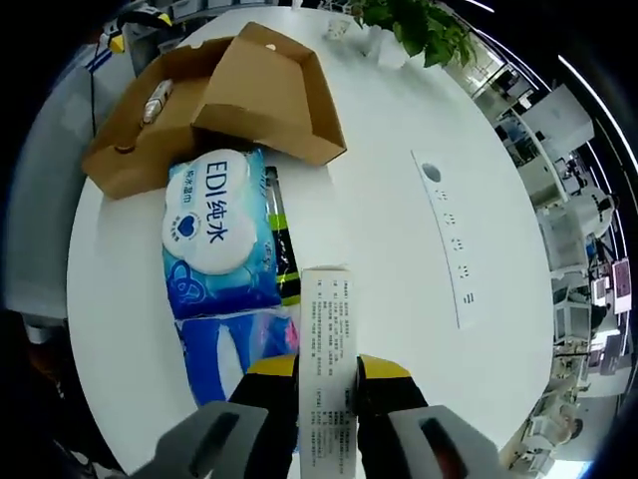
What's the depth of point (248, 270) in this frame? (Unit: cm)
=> Approx. 13.9 centimetres
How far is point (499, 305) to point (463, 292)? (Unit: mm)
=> Approx. 128 millimetres
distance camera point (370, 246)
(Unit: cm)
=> Approx. 23.7 centimetres
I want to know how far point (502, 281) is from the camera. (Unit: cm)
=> Approx. 30.3 centimetres
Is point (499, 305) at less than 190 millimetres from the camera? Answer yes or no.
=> No
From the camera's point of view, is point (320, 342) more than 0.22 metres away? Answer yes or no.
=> No
